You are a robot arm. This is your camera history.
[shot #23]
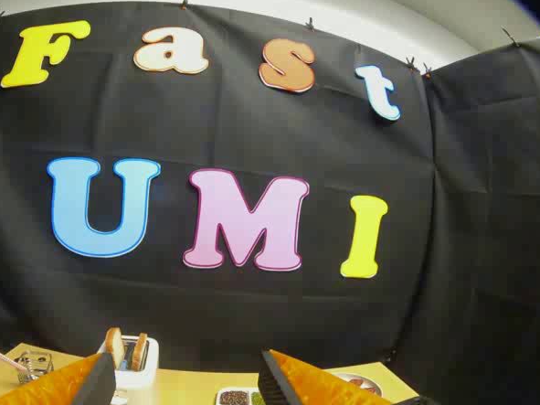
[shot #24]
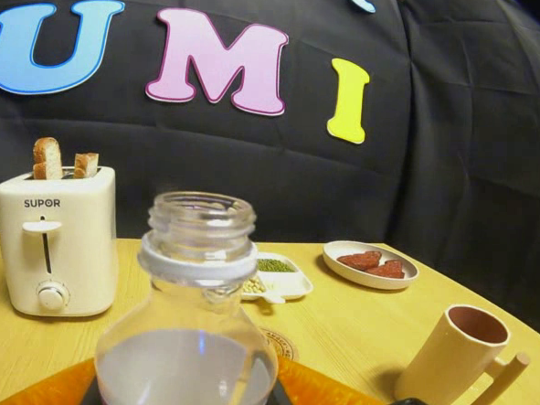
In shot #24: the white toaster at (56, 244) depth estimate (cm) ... 22
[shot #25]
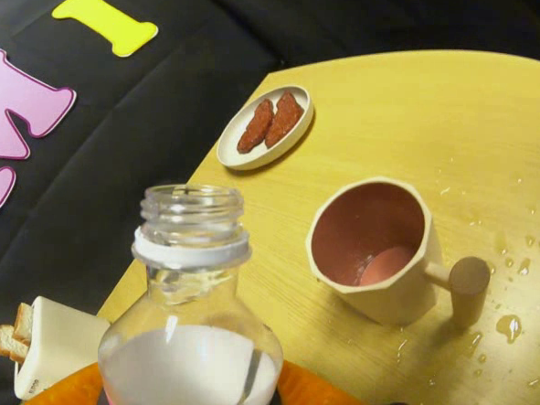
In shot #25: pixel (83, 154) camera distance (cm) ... 56
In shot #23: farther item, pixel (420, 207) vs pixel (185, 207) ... pixel (420, 207)
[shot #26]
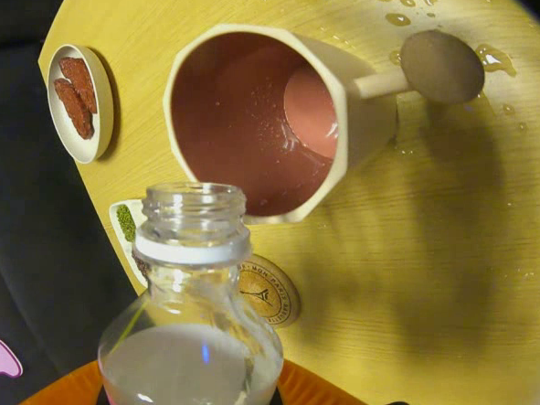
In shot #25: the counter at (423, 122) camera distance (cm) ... 33
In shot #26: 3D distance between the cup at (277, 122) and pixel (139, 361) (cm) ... 17
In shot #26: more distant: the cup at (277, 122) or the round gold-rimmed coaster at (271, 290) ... round gold-rimmed coaster
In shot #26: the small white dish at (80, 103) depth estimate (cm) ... 33
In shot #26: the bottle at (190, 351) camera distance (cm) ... 7
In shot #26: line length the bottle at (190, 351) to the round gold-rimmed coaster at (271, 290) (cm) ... 21
